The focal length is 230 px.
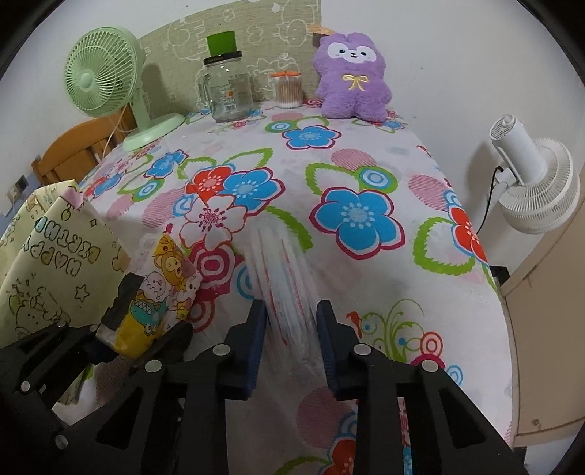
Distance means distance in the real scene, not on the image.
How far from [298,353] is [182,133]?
1.462 ft

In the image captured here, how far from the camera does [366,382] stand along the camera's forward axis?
61mm

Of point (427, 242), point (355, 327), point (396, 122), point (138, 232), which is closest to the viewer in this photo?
point (355, 327)

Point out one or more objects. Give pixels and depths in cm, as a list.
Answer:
- flowered worktop [366,175]: 22.3 cm

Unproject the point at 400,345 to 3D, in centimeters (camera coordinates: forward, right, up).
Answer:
(11.6, 6.6, -5.7)

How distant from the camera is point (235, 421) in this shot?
0.096 metres

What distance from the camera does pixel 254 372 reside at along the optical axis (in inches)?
2.94

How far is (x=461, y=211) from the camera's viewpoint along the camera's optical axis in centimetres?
18.4

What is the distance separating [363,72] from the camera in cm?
28.1

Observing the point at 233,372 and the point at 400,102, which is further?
the point at 400,102

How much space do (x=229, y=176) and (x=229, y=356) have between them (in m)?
0.212

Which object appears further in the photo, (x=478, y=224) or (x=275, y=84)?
(x=478, y=224)

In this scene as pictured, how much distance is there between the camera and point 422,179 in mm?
218

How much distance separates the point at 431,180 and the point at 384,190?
2.92 inches

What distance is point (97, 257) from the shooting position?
0.121 metres

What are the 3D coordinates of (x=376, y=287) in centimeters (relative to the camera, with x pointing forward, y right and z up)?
(14.2, 5.8, -2.5)

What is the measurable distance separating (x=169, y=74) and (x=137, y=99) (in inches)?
5.12

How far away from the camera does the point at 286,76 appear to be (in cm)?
32.9
